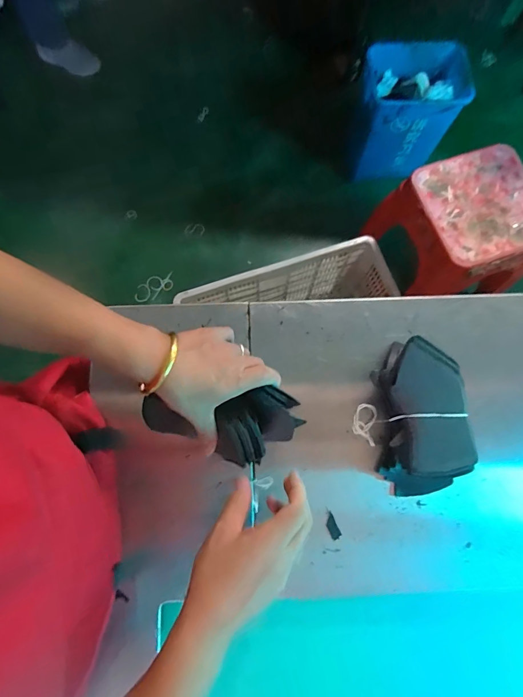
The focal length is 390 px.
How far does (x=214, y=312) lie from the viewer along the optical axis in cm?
51.5

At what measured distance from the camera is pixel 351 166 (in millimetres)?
1405

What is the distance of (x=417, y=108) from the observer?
1153mm

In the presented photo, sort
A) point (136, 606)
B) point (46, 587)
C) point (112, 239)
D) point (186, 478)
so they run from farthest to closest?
point (112, 239) → point (186, 478) → point (136, 606) → point (46, 587)

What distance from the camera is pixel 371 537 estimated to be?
0.445 meters

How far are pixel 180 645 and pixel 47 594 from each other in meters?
0.151

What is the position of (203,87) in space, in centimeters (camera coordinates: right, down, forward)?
(-26.0, -117.0, 174.2)

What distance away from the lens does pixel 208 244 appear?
56.14 inches

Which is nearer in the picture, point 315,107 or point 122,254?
point 122,254

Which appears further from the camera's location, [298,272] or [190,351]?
[298,272]

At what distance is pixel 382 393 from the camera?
0.475 m

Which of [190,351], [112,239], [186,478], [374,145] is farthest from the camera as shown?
[112,239]

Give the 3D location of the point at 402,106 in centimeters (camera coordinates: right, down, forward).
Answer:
(41.6, -71.4, 114.8)

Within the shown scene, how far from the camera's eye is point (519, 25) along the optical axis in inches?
60.85

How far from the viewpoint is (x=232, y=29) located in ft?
4.826

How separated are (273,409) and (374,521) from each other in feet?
0.594

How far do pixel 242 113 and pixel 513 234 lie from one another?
1.355m

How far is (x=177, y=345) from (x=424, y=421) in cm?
27.0

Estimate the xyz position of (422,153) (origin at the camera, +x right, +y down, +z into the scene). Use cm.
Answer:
(55.6, -67.2, 134.0)

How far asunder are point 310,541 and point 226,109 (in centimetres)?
185.8

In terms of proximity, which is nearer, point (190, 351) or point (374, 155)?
point (190, 351)

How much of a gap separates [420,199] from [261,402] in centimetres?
78.6

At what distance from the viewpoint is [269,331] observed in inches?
20.02
